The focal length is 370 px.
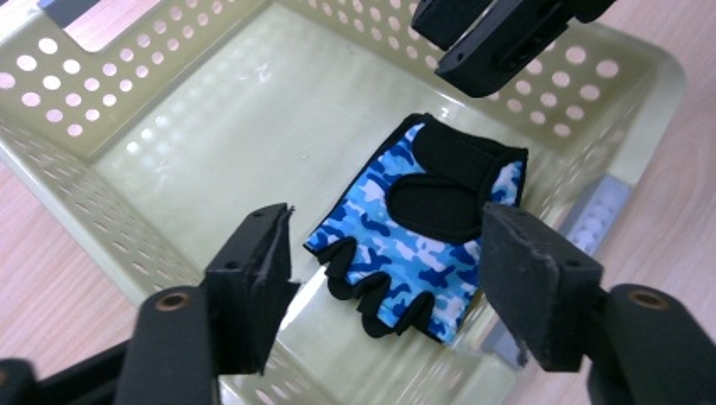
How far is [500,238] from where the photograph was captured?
0.090 m

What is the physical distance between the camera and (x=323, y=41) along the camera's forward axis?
0.929 feet

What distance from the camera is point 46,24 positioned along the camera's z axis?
208mm

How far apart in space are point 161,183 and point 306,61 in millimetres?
136

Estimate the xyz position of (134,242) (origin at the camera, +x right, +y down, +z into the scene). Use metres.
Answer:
(-0.110, 0.019, 0.179)

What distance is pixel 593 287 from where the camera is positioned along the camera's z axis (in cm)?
6.8

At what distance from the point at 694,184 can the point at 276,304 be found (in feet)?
0.819

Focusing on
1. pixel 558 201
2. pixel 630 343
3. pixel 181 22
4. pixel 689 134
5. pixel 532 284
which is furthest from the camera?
pixel 181 22

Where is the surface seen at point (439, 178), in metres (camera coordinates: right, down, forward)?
(0.045, -0.014, 0.202)

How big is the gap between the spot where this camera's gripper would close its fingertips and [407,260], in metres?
0.078

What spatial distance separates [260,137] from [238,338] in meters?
0.202

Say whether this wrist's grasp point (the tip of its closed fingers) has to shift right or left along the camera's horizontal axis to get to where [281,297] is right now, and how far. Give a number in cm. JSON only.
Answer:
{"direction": "left", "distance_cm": 2.8}

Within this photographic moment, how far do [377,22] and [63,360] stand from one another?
11.07 inches

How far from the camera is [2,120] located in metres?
0.202

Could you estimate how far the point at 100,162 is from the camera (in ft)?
0.856

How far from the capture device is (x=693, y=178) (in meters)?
0.212

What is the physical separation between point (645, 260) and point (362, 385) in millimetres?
166

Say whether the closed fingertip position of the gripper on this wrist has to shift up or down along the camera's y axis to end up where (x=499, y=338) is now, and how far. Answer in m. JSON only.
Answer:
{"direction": "down", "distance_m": 0.035}

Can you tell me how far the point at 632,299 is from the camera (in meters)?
0.065

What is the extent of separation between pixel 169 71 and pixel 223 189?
11.0cm

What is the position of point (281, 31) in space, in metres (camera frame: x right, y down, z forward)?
(-0.062, -0.138, 0.292)

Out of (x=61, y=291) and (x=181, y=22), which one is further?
(x=181, y=22)

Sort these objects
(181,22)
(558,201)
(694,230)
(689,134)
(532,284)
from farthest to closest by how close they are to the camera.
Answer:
1. (181,22)
2. (689,134)
3. (694,230)
4. (558,201)
5. (532,284)

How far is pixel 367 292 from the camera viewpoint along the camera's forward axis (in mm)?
188

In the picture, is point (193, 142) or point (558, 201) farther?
point (193, 142)

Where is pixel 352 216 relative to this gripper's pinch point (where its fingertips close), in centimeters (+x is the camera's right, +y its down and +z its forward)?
(-1.3, 0.0, 8.6)

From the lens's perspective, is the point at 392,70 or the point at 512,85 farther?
the point at 392,70
